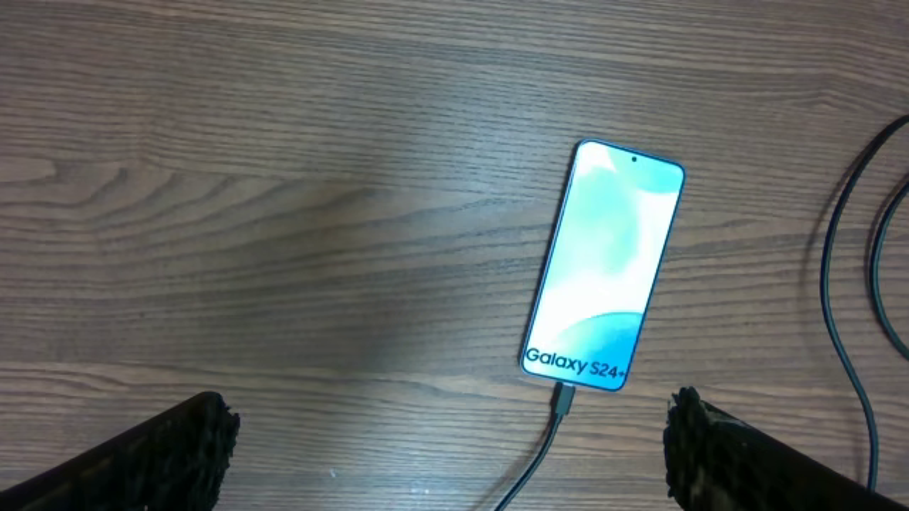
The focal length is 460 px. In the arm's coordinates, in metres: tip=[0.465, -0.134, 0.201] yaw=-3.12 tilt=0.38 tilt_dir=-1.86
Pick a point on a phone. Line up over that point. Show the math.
Phone: pixel (622, 189)
Spot straight below the gripper: (416, 277)
Error right in the picture ≈ 0.133 m
Error up in the picture ≈ 0.058 m
Picture right, in the arm's axes = (cos(yaw), sin(yaw)) = (cos(-3.12), sin(-3.12)) = (-1.000, -0.022)
Picture up, in the arm's axes = (-sin(yaw), cos(yaw)) = (0.022, -1.000)
Move = error right × picture right + error up × picture up = 0.133 × (-1.000, -0.022) + 0.058 × (0.022, -1.000) = (-0.132, -0.061) m
Goal = tip + move = (0.465, -0.134) + (-0.132, -0.061) = (0.333, -0.195) m
Distance to move = √((-0.132)² + (-0.061)²) = 0.145 m
Lined up before moving (within 0.02 m)? 0.145 ≥ 0.02, so no
